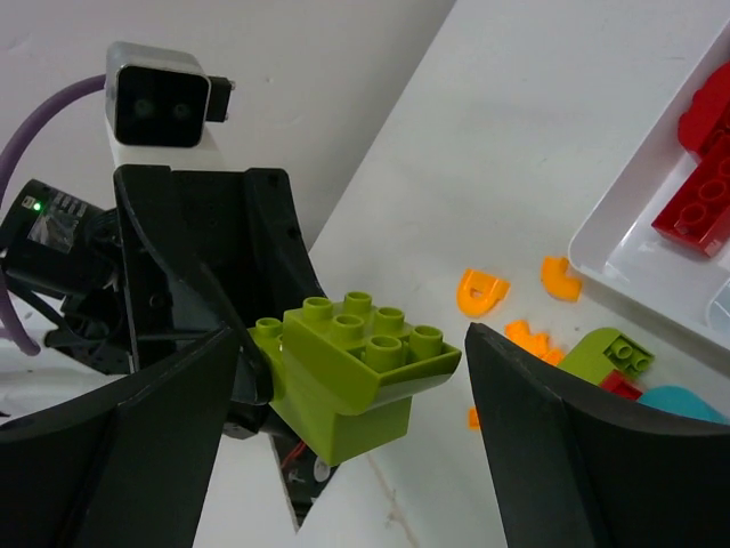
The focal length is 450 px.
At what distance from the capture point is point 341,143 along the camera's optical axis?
2.434 ft

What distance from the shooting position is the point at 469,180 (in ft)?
1.531

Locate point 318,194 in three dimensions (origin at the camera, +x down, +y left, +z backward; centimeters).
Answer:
(-14.0, 8.2, -76.5)

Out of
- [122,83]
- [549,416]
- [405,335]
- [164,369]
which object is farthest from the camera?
[122,83]

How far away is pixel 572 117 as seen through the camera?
0.387 metres

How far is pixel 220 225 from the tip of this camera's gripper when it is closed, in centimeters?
11.7

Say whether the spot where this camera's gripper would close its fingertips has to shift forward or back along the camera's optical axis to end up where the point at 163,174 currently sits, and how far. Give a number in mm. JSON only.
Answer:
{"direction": "forward", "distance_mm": 56}

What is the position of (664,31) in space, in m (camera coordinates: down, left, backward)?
(-0.191, -0.231, -0.346)

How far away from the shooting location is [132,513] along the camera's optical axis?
0.272ft

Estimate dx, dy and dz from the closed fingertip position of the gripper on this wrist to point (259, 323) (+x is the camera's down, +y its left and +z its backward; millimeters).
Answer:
(-2, 34, -16)

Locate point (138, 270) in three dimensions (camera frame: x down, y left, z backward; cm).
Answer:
(-0.3, 10.2, -20.0)

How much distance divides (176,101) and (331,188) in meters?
0.554

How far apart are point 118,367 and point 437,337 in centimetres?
28.7

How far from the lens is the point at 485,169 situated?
0.454 m

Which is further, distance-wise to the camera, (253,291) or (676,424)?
(253,291)

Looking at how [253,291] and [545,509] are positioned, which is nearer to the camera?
[545,509]

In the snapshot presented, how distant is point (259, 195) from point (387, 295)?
294 millimetres

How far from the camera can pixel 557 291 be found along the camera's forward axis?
1.075 feet

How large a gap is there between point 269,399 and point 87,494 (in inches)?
3.39

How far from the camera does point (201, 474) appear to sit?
115 mm

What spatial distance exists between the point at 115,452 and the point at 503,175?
0.413 metres

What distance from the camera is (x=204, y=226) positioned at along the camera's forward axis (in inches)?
8.89

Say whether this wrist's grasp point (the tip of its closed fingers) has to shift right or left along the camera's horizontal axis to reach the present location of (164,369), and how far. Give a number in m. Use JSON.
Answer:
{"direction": "left", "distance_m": 0.042}

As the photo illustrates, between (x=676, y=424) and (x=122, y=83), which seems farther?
(x=122, y=83)

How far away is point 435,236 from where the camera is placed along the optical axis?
477 millimetres

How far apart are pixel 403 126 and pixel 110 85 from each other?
467 millimetres

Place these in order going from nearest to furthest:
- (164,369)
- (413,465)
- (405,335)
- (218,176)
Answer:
(164,369)
(405,335)
(218,176)
(413,465)
